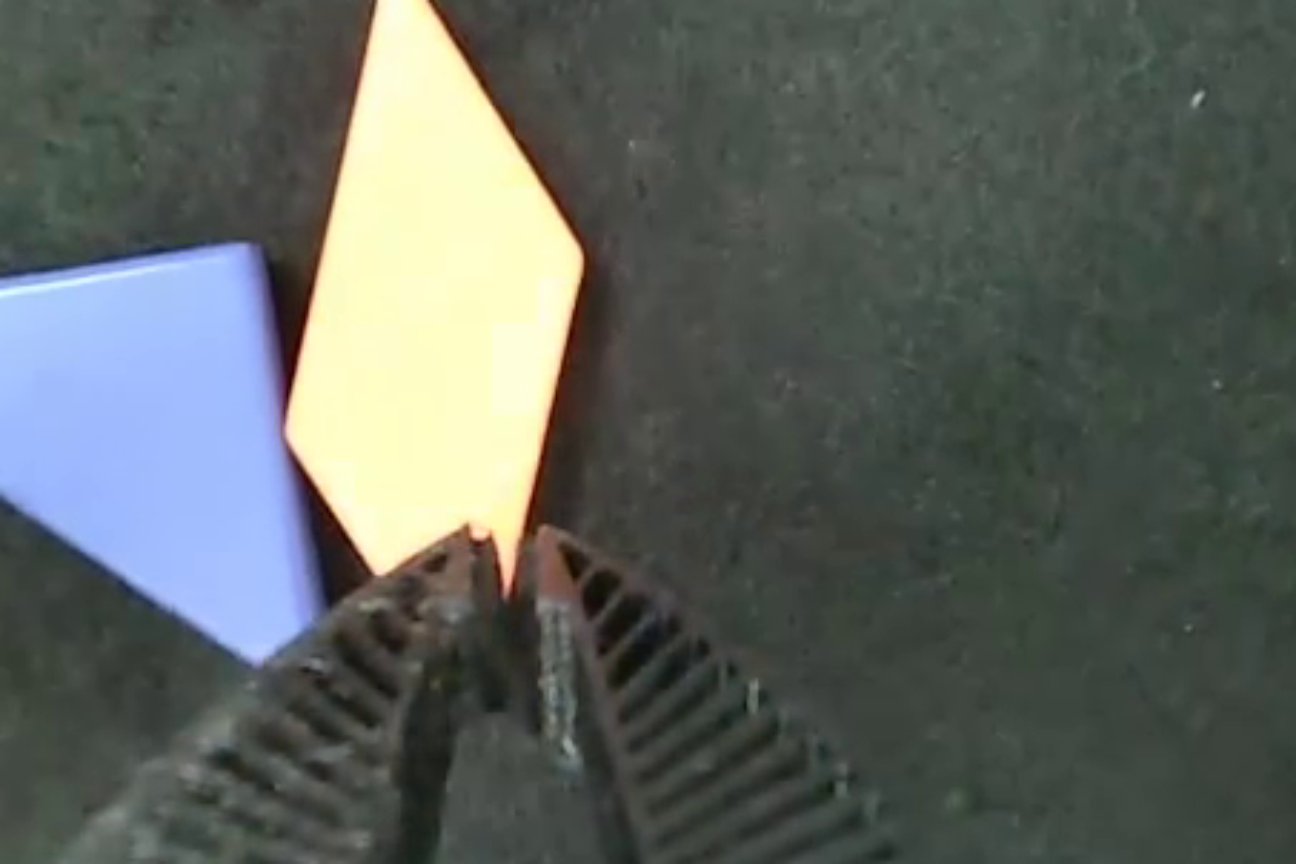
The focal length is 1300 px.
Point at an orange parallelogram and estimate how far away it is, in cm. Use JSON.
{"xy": [453, 264], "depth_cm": 13.5}
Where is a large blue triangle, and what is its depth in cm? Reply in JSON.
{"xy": [104, 393], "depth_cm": 13.4}
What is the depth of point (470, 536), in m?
0.127
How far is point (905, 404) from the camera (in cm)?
14.3
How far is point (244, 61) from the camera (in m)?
0.136
